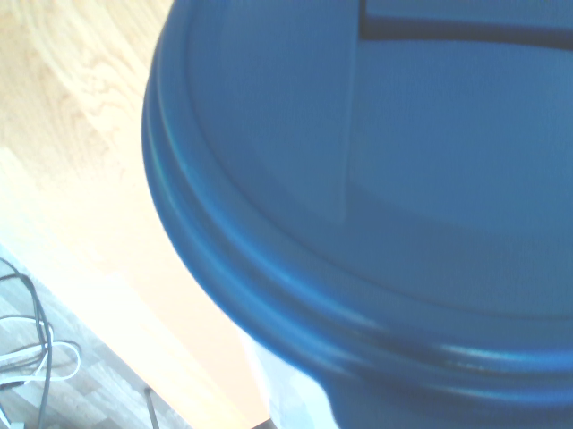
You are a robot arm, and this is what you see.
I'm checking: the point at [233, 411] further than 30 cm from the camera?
yes
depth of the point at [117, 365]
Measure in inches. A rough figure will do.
57
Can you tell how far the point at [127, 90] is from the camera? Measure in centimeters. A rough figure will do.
31
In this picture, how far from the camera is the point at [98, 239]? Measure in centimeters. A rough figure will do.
37
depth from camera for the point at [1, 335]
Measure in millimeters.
1297
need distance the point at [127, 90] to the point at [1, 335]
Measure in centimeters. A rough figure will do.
121
